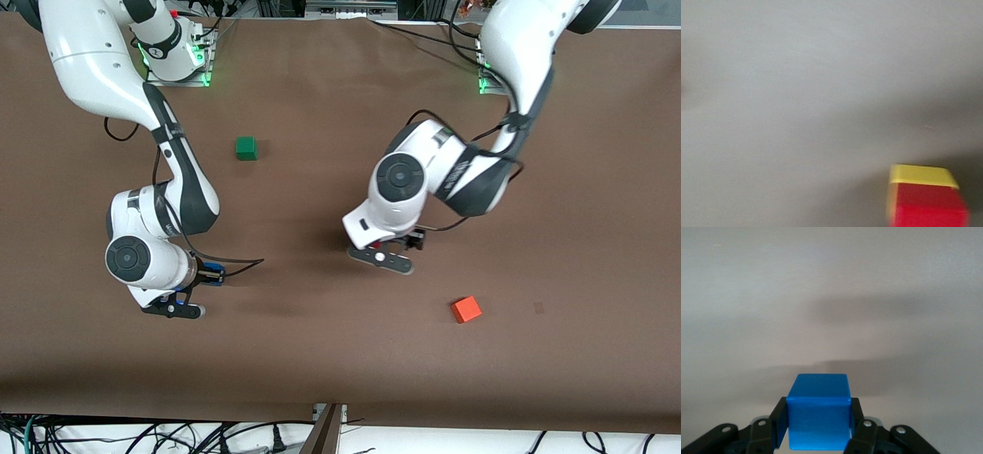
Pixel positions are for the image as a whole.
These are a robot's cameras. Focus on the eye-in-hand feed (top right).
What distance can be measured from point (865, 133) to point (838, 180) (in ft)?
0.167

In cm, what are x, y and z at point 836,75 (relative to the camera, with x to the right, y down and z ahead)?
(0.5, -3.2, 31.3)

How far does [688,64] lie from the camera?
1.087 ft

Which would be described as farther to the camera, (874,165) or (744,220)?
(744,220)

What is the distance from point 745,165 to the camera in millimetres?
339

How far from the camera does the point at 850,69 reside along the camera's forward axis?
0.311 metres

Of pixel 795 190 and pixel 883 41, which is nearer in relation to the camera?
pixel 883 41

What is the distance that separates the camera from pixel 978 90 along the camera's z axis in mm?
297

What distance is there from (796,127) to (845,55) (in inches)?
3.04

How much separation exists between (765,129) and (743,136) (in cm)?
2.2

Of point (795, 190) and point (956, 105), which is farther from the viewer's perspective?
point (795, 190)

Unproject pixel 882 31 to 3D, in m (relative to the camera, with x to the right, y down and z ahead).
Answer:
(0.043, -0.068, 0.302)

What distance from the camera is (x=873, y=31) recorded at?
303 millimetres

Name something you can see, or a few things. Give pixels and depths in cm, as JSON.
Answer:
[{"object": "yellow cube", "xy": [923, 173], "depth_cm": 29.3}]

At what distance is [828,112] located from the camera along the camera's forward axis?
0.320 m

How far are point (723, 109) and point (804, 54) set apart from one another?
8.9 cm

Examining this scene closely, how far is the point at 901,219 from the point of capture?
22.6cm

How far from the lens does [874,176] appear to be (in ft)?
1.060
